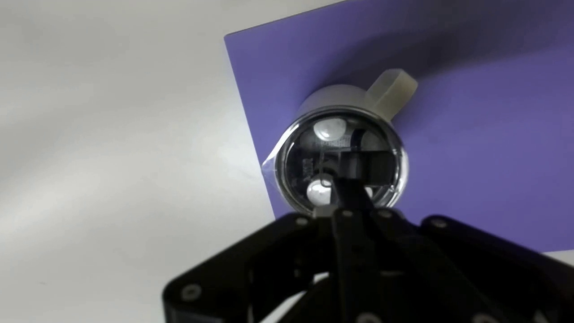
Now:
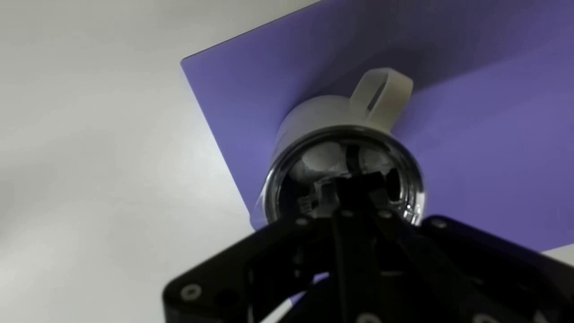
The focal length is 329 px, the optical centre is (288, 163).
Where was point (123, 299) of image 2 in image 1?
[144, 238]
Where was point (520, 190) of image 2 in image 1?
[512, 197]
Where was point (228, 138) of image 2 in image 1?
[255, 109]
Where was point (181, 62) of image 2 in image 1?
[224, 37]
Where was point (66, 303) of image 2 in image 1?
[96, 233]
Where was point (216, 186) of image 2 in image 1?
[238, 150]
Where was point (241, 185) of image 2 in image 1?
[259, 152]
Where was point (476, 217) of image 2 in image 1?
[467, 215]
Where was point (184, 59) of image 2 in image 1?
[228, 35]
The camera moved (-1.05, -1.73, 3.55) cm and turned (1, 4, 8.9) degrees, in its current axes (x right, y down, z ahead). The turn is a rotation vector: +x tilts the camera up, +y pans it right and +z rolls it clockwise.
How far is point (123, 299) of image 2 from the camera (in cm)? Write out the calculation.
In image 1: (144, 238)
Lens distortion: small
With the camera's turn undone = (144, 238) rotated by (-1, -4, -8.9) degrees = (130, 271)
Parallax in y = 271 − 299 = -28 px
Pixels from centre = 271 − 163 = 108 px
Depth = (focal length × move down − pixels from centre × move ahead) / parallax = (329 × (-1.73) − 108 × 3.55) / (-28) = (-569.17 − 383.4) / (-28) = -952.57 / (-28) = 34.0 cm
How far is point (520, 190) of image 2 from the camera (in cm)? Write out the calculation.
In image 1: (512, 197)
Lens distortion: small
With the camera's turn undone = (512, 197) rotated by (-1, -4, -8.9) degrees = (483, 169)
Parallax in x = 483 − 520 = -37 px
Pixels from centre = 483 − 288 = 195 px
Depth = (focal length × move right − pixels from centre × move ahead) / parallax = (329 × (-1.05) − 195 × 3.55) / (-37) = (-345.45 − 692.25) / (-37) = -1037.7 / (-37) = 28.0 cm
